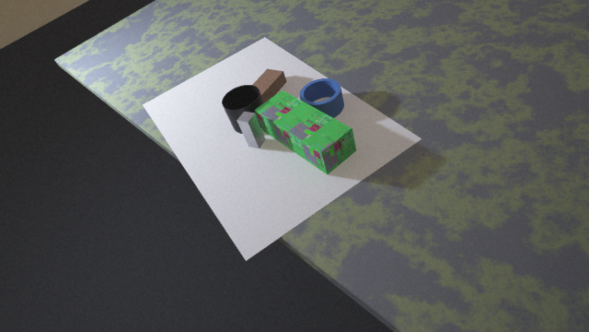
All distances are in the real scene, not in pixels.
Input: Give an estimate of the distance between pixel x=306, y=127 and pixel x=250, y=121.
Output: 125 mm
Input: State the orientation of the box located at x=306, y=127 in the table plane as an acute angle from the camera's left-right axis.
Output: 50 deg
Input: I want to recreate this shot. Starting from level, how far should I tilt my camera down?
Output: 45 deg
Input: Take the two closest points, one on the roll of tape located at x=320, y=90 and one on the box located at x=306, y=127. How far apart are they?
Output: 8 mm
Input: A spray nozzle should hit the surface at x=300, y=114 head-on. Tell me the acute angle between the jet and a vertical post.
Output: 0 deg
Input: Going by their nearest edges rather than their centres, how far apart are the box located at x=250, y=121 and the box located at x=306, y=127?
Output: 14 mm
